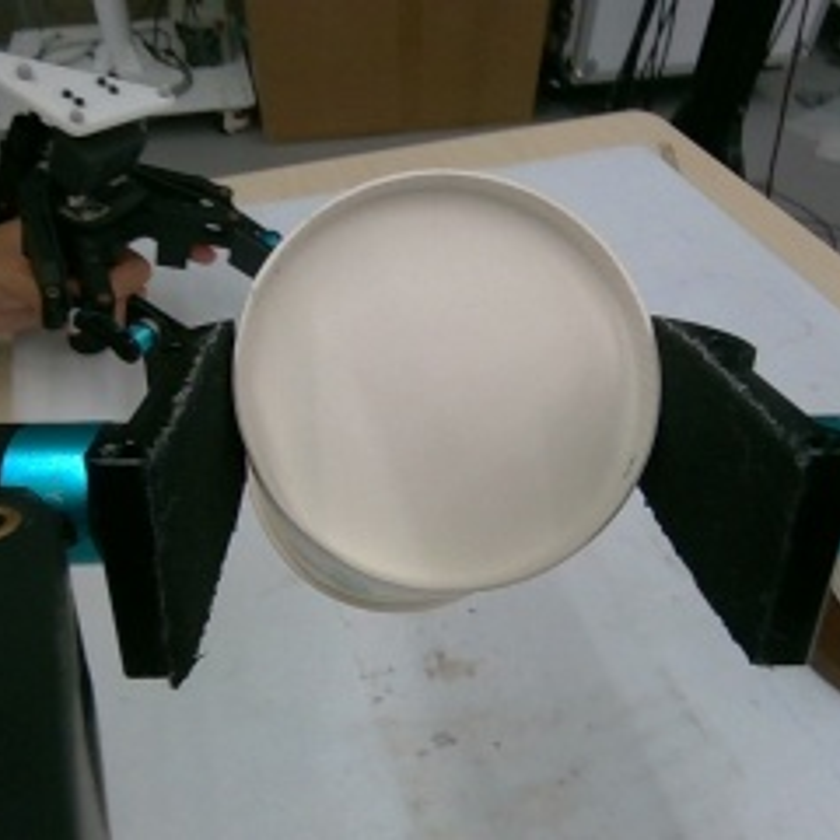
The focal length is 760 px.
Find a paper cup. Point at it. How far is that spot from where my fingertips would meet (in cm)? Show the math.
Where the fingertips would meet: pixel (441, 463), depth ≈ 11.2 cm
Paper cup: pixel (449, 362), depth ≈ 10.2 cm
Ahead = object depth - fingertip depth = 10.2 - 11.2 = -1.0 cm
Right of the fingertips ≈ 0.0 cm
Down from the fingertips ≈ -1.4 cm
Distance = sqrt(ahead^2 + right^2 + down^2) = sqrt((-1.0)^2 + 0.0^2 + (-1.4)^2) = 1.7 cm
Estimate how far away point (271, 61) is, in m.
1.80
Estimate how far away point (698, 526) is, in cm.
9.6
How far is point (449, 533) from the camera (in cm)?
9.9
